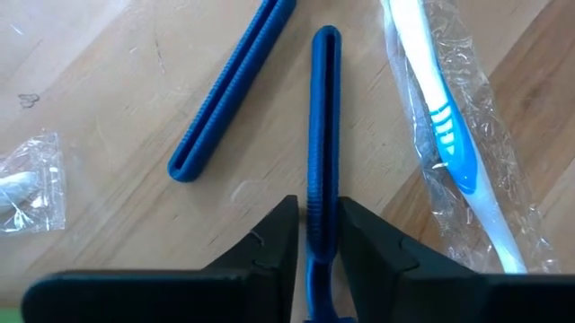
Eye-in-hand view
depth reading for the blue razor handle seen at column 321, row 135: 0.102 m
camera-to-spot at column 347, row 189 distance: 0.106 m
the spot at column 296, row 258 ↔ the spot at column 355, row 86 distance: 0.066 m
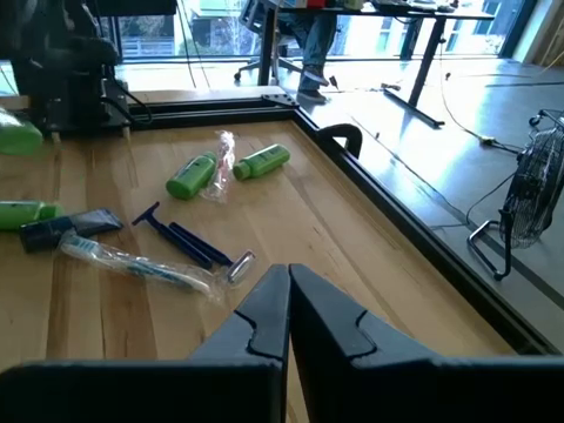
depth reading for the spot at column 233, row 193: 0.519 m
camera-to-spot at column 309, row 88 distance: 3.280 m
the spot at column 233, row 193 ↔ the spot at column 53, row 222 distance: 0.223 m
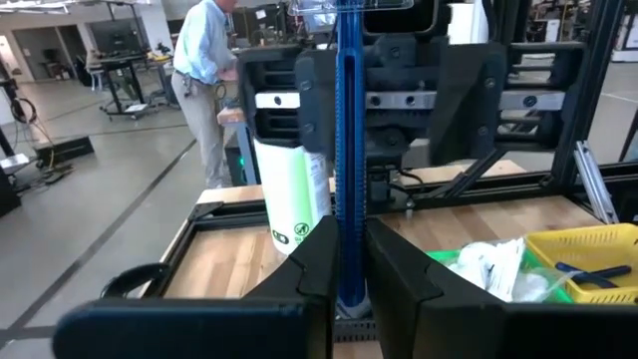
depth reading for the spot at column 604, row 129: 2.885 m
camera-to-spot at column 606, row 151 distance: 2.496 m
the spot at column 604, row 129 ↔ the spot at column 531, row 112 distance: 3.673 m
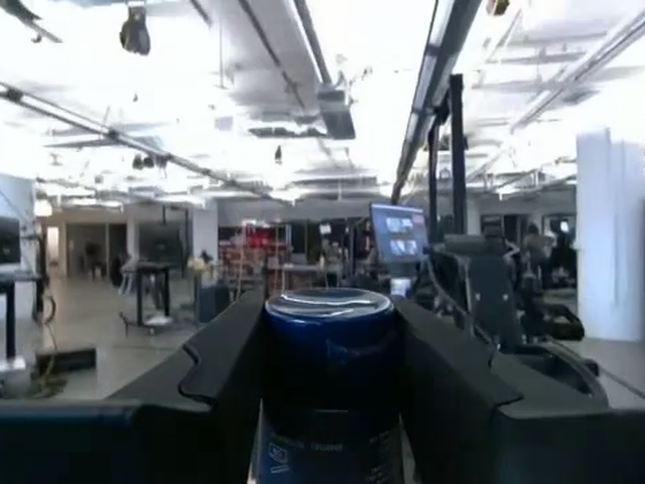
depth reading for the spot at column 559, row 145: 5.576 m
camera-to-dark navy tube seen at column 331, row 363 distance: 0.087 m
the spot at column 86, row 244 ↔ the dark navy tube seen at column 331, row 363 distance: 6.532 m
